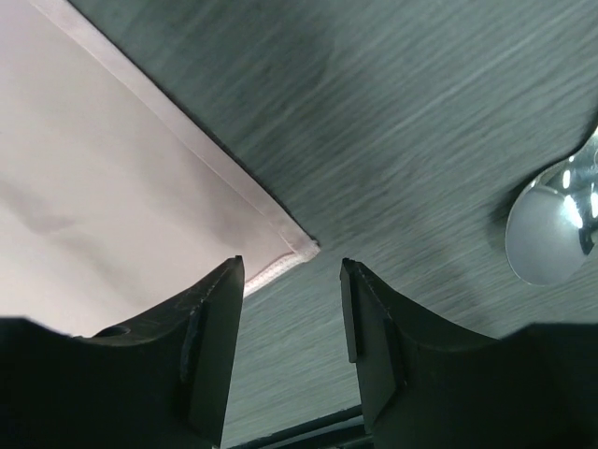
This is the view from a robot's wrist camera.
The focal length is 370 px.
How far from the camera would you say the small silver-bowled spoon at (x=551, y=224) is? Use meters. 0.133m
What is the true 3D distance from the point at (x=470, y=205) to the small silver-bowled spoon at (x=551, y=224)? Use meters. 0.028m
How far from the camera would you say the point at (x=172, y=427) is? Use meters. 0.073m
Identify whichever of the point at (x=270, y=263) and the point at (x=231, y=96) lies farther from the camera. the point at (x=270, y=263)
Say which is nearer to the lens: the point at (x=408, y=110) or the point at (x=470, y=205). the point at (x=408, y=110)
So how far away from us is the point at (x=390, y=140) in this picture? Use meters. 0.132m
I'm wondering how far the point at (x=270, y=263) is from the point at (x=172, y=427). Use meters. 0.101m
